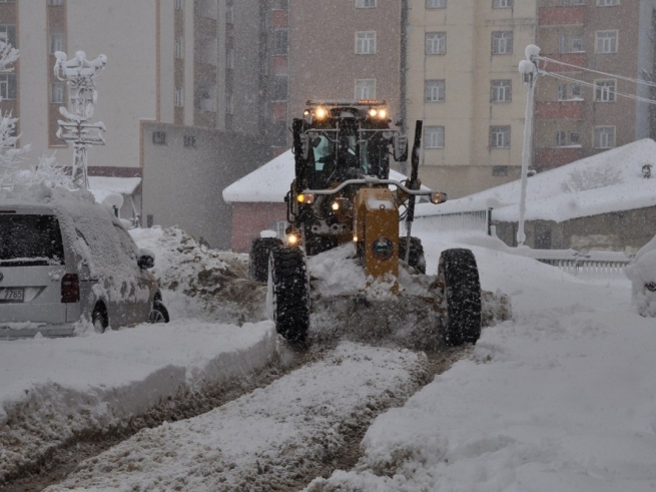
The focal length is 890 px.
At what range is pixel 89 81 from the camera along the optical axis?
30235 mm

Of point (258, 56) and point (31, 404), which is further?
point (258, 56)

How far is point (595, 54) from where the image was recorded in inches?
2079

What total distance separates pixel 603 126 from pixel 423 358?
4727 centimetres

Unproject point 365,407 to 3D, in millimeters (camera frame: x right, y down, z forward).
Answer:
(289, 1257, 6935)

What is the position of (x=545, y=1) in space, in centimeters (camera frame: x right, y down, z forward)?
(1286, -1446, 5254)

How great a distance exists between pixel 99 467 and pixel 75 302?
3.43 m

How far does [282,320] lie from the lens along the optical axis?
31.9 ft

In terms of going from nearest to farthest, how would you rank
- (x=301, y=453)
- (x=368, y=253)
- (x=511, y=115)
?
(x=301, y=453) → (x=368, y=253) → (x=511, y=115)

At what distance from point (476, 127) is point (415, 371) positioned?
44872 mm

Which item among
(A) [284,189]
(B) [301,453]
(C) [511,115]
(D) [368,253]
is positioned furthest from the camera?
(C) [511,115]

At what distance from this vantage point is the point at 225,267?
616 inches

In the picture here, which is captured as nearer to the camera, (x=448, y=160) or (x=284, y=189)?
(x=284, y=189)

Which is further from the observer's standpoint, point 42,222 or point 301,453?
point 42,222

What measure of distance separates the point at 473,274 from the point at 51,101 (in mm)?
45763

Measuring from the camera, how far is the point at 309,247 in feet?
39.9

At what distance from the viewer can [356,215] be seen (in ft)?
34.4

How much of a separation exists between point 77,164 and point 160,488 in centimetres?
3135

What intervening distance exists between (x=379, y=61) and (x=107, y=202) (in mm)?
32147

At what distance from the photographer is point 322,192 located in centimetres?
1070

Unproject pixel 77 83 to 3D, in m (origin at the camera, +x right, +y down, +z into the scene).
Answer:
(-8.42, -5.45, 30.00)

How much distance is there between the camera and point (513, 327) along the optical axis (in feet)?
34.2

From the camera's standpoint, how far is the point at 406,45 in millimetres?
51740
